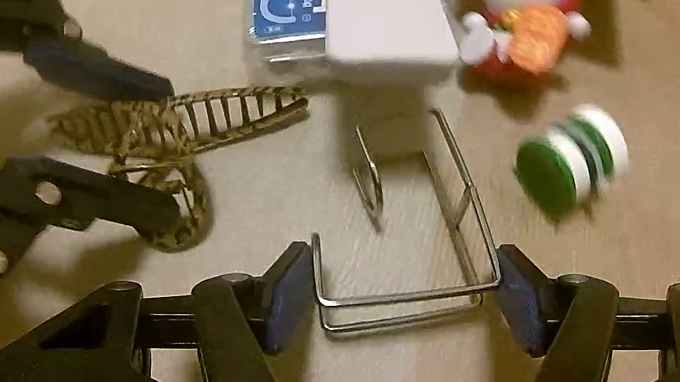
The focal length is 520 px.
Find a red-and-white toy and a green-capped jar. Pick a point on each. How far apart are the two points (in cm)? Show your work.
Red-and-white toy: at (530, 20), depth ≈ 18.1 cm
Green-capped jar: at (572, 162), depth ≈ 15.9 cm
Gap across the image ≈ 5.1 cm
Depth gap = 18.1 - 15.9 = 2.2 cm
Distance = √(gap across the image² + depth gap²) = √(5.1² + 2.2²) = 5.6 cm
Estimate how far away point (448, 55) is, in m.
0.135
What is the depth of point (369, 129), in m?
0.187
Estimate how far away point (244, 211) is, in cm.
16.4
